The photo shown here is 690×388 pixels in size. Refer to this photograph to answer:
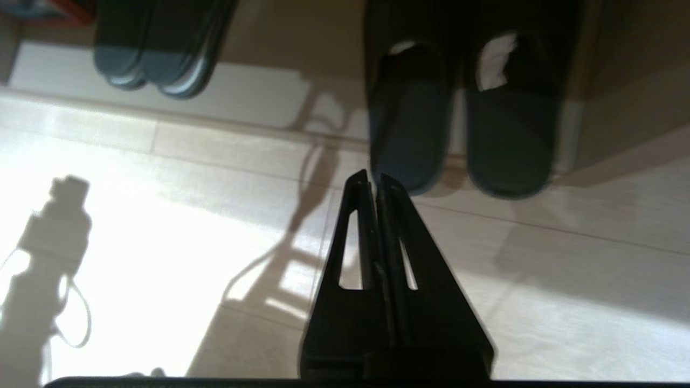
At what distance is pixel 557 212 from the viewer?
401mm

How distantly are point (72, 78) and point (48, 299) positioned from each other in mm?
356

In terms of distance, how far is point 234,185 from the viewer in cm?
50.4

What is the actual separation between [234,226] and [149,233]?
0.146 meters

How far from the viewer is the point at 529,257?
0.406 metres

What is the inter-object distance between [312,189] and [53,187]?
46.2cm

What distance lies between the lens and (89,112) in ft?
1.893

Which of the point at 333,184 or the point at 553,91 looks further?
the point at 333,184

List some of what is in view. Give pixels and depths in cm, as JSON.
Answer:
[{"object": "slippers", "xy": [509, 137], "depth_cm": 33.0}]

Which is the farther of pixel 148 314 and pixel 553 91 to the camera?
pixel 148 314

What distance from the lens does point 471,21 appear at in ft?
1.182

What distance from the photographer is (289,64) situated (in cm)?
41.5

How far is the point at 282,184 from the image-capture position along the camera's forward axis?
487 mm

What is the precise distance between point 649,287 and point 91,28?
0.774m

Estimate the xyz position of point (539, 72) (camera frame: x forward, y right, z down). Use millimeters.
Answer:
(336, 188, -120)

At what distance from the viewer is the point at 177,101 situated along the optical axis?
0.451 metres

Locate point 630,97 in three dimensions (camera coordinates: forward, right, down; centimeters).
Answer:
(25.5, 21.1, -7.3)

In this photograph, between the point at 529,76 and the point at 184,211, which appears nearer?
the point at 529,76
